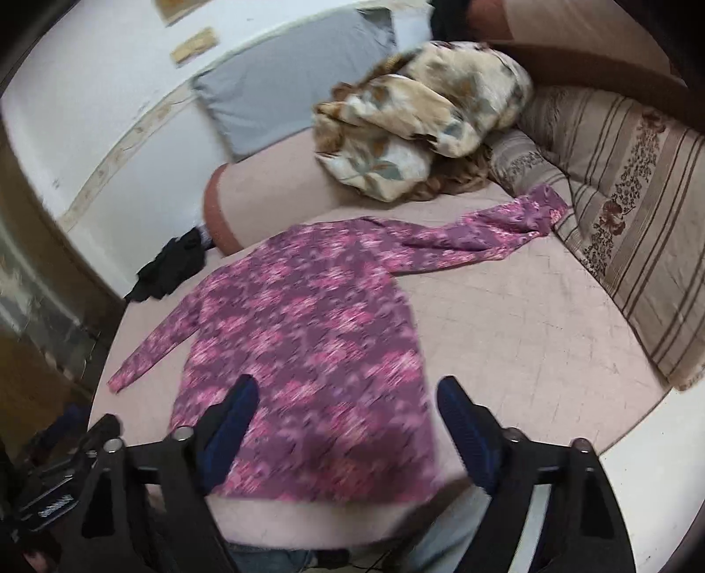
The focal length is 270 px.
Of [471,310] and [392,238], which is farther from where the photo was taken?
[392,238]

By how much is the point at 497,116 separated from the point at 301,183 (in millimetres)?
503

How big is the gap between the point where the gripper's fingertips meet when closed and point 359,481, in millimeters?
186

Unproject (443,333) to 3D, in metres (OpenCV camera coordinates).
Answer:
(0.121, 0.040, 0.330)

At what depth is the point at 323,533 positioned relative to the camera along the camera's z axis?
22.0 centimetres

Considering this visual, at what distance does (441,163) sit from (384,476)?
22.59 inches

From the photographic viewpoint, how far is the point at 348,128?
532 millimetres

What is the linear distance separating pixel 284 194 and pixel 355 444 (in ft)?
2.043

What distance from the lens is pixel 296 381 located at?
0.352 meters

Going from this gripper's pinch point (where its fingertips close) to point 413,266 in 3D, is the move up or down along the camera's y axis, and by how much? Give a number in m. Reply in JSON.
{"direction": "up", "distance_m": 0.091}

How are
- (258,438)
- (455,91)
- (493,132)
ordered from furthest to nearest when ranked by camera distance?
(493,132), (455,91), (258,438)

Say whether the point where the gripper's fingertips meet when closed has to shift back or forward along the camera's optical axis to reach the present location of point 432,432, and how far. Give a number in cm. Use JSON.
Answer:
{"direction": "forward", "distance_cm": 12.0}

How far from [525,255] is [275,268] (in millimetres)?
471

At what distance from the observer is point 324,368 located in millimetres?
350

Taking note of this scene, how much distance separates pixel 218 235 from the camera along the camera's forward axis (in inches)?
29.44

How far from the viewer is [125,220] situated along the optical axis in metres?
0.885

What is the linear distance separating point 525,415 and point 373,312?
24.0 centimetres

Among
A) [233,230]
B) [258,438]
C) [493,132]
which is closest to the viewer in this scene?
[258,438]

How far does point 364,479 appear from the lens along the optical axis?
0.780 ft

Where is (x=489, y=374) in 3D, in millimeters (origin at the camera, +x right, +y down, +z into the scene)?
(159, 82, 269)

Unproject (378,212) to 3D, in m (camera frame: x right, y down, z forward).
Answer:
(0.068, -0.201, 0.589)

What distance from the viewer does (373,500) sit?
22.4cm

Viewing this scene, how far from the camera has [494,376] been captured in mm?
265

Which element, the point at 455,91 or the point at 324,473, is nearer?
the point at 324,473

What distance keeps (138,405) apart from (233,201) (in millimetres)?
594

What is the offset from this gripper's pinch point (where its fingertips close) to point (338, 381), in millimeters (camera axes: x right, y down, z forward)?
(-13, 63, 199)

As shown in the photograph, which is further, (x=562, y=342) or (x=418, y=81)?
(x=418, y=81)
